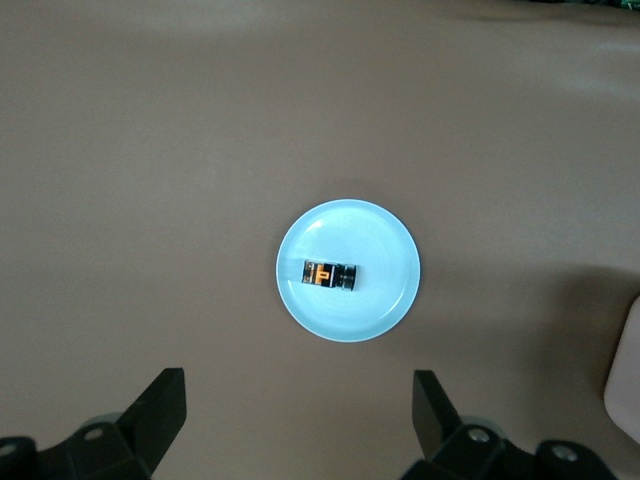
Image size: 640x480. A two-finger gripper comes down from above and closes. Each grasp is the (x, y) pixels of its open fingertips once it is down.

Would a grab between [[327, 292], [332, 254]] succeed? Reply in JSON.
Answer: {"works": true}

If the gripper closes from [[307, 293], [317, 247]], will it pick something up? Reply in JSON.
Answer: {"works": true}

